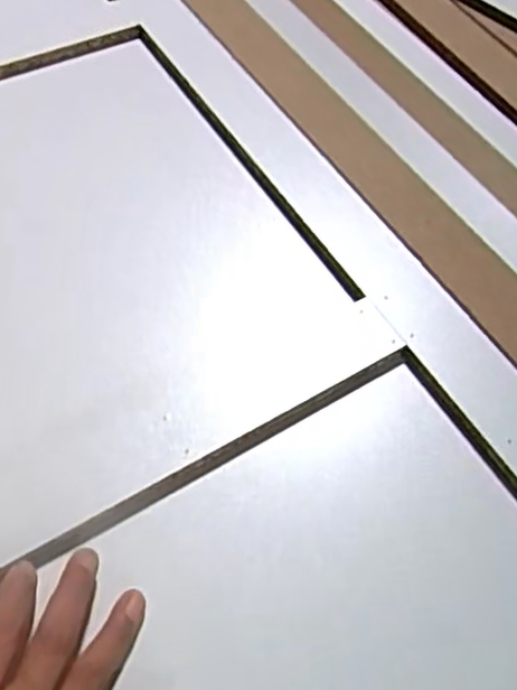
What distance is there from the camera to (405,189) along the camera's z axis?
548mm

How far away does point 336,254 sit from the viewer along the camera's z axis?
1.706ft

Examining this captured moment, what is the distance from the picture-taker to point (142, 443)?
0.436 metres

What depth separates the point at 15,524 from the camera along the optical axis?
40.9cm

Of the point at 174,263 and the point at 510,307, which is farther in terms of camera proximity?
the point at 174,263

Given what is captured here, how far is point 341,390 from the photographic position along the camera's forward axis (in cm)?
46.1

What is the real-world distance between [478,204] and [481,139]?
0.241 ft

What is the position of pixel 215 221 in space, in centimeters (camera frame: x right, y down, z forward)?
(-3.2, -9.5, 55.8)

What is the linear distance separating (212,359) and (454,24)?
437 millimetres

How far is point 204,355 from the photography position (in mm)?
479

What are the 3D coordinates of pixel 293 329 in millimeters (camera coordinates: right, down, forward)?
(24, -10, 483)

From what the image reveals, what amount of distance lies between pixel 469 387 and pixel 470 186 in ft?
0.574

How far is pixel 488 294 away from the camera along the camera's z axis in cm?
49.6

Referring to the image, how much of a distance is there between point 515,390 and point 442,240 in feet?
0.422

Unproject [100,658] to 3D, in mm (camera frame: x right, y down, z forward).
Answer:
(-74, 148, 366)

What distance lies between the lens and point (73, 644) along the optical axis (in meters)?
0.356

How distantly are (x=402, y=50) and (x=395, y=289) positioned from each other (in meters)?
0.282

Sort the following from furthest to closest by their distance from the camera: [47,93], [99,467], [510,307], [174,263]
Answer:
[47,93] → [174,263] → [510,307] → [99,467]

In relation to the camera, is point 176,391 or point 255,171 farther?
point 255,171

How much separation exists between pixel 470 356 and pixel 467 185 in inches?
6.02

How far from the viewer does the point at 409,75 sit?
0.618 meters

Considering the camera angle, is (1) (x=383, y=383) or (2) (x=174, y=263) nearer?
(1) (x=383, y=383)

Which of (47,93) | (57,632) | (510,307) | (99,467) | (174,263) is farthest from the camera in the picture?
(47,93)
